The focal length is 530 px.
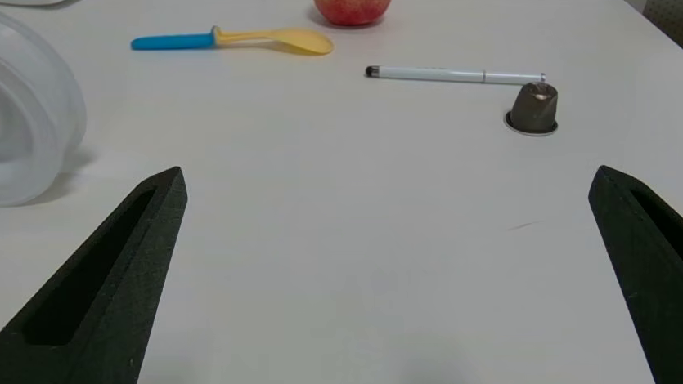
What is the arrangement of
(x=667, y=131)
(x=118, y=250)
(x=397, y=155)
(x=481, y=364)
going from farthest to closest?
(x=667, y=131)
(x=397, y=155)
(x=481, y=364)
(x=118, y=250)

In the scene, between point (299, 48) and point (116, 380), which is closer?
point (116, 380)

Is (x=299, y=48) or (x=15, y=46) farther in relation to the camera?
(x=299, y=48)

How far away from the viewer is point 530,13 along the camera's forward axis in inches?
21.79

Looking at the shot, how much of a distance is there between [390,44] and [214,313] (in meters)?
0.330

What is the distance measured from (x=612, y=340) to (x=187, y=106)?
0.308 meters

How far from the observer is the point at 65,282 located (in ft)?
0.268

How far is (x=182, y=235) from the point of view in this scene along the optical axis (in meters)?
0.279

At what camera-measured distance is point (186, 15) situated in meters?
0.537

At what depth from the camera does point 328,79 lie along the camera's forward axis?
0.430 metres

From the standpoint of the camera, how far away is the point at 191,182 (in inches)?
12.45

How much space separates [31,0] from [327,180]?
43.7cm

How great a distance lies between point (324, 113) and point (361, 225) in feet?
0.406

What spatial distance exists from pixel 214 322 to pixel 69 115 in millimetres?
141

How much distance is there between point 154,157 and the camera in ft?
1.109

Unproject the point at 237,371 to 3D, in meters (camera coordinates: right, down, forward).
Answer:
(-0.043, 0.074, 0.215)

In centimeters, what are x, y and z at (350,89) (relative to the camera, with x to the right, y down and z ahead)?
(0.7, -7.9, 41.4)

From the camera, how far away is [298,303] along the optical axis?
0.244m

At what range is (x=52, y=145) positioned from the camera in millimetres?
273

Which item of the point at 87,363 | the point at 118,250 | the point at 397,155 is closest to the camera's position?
the point at 87,363

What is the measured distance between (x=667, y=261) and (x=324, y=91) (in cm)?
34.3

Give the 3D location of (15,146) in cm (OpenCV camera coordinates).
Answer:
(-17.6, -2.4, 28.5)

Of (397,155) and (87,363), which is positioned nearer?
(87,363)
